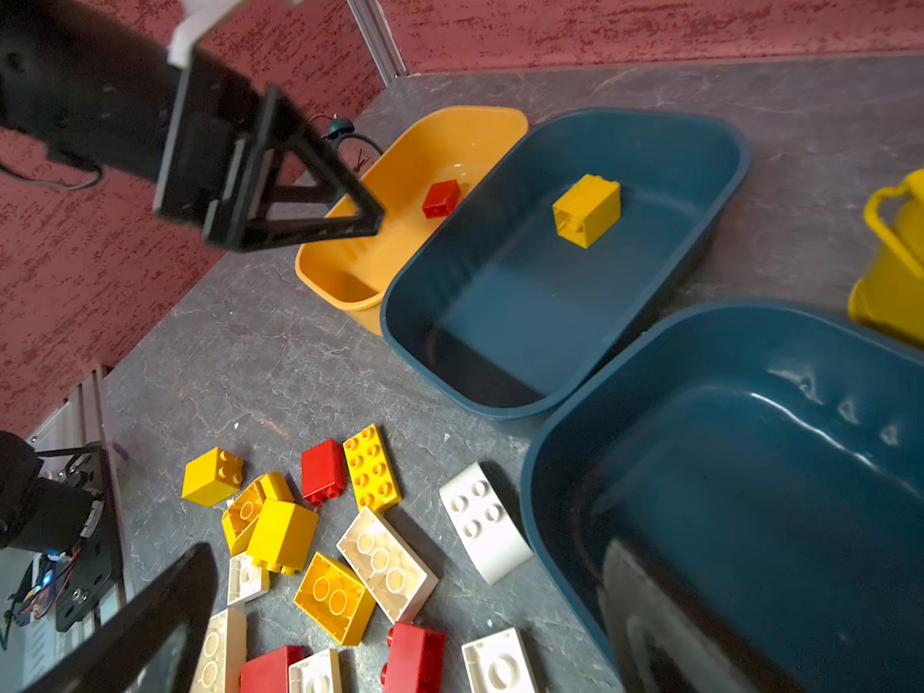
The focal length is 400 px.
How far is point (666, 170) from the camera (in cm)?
30.0
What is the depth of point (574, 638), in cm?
20.8
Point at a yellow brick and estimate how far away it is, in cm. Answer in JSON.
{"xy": [588, 209], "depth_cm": 30.9}
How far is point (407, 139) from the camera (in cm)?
45.1
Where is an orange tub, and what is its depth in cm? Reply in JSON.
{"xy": [459, 140], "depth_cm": 45.0}
